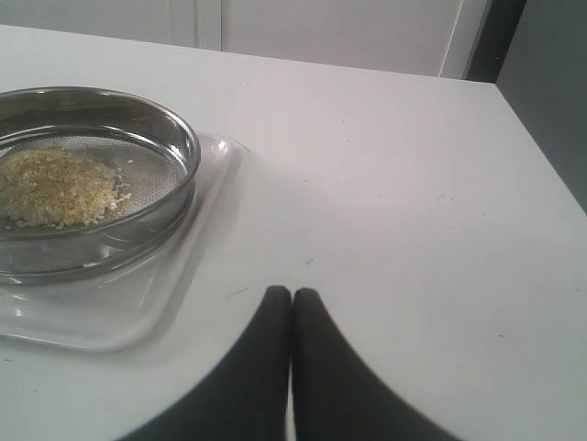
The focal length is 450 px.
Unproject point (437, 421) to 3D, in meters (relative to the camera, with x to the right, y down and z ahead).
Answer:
(0.082, 0.124, 0.258)

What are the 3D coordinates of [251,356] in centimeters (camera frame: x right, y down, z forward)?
(-0.7, 2.8, 8.2)

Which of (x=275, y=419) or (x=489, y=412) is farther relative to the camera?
(x=489, y=412)

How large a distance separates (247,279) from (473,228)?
0.208 metres

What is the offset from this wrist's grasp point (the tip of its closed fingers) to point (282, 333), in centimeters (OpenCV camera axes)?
(-0.2, -0.5, -2.8)

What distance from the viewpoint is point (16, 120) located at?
0.402m

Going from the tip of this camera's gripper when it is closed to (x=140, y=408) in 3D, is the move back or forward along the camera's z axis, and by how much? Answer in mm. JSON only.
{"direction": "forward", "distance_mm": 130}

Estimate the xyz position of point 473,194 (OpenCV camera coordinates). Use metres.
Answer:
(0.177, -0.008, 0.445)

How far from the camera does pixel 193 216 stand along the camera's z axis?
37.5cm

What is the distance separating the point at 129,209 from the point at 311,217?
0.151 meters

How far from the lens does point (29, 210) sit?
0.332m

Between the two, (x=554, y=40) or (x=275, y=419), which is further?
(x=554, y=40)

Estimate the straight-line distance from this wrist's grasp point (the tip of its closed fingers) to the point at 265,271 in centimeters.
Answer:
22.1

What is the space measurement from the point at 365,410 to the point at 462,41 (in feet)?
2.776

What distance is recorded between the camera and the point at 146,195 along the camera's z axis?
1.296ft

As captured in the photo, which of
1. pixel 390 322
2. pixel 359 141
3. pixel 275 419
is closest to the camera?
pixel 275 419

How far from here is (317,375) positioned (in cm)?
7.7

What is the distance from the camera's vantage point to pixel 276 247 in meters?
0.361

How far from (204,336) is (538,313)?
0.237 m

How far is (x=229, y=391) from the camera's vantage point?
2.76 inches

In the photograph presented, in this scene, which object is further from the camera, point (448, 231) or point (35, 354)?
point (448, 231)

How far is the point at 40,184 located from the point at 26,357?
136mm

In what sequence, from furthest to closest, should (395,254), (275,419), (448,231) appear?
(448,231)
(395,254)
(275,419)

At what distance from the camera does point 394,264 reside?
0.357 m

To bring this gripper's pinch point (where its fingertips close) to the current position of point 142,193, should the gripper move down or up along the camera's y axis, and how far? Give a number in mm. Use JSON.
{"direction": "up", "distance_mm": 39}

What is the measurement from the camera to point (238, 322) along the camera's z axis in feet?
0.986

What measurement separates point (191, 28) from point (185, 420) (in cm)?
85.7
